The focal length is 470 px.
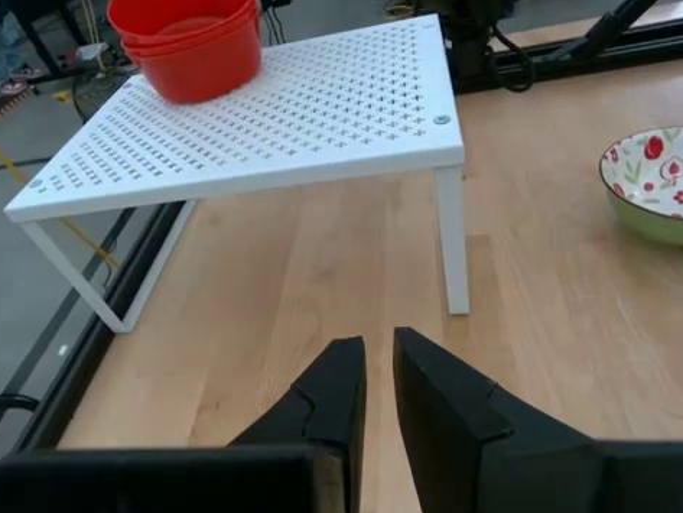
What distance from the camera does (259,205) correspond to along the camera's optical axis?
1.753 feet

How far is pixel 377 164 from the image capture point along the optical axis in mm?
274

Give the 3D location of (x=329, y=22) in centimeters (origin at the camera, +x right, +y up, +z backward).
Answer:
(-7.8, 153.4, -307.0)

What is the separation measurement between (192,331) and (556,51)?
21.95 inches

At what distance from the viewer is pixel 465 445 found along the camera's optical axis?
0.06 m

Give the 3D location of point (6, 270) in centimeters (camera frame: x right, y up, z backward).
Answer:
(-149.5, -6.4, -202.3)

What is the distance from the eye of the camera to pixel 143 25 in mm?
401

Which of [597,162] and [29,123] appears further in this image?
[29,123]

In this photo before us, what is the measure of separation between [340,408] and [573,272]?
0.36m

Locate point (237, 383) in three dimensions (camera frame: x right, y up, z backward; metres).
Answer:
(-0.082, -0.100, -0.364)

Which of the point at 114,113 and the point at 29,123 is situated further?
the point at 29,123

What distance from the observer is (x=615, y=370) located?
31.0 centimetres

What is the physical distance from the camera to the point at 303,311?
0.40 meters

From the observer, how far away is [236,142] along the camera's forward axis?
32.3 cm

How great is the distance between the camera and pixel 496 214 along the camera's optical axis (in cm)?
44.3

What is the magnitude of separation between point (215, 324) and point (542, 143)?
1.271ft

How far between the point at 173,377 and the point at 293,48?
12.50 inches

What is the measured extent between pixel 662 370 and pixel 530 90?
0.41 meters

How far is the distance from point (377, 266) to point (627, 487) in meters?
0.39

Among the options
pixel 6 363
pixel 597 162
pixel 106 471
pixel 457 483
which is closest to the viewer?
pixel 106 471

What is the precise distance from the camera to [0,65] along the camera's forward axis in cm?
361.8

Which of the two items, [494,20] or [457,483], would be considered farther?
[494,20]

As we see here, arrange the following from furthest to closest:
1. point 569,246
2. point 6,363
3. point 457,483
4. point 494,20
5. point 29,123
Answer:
point 29,123, point 6,363, point 494,20, point 569,246, point 457,483
